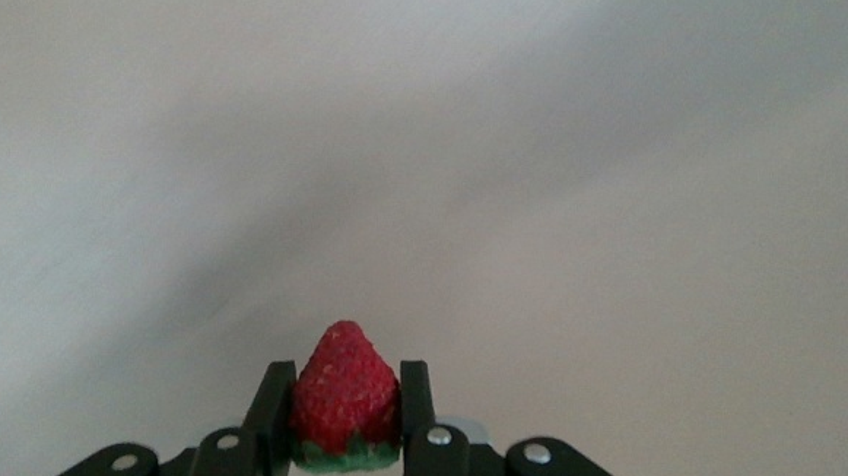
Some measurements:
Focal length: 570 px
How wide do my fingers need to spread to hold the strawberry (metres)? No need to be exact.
0.03 meters.
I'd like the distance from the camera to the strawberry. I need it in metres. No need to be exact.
0.14 meters.
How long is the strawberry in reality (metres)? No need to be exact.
0.04 meters.
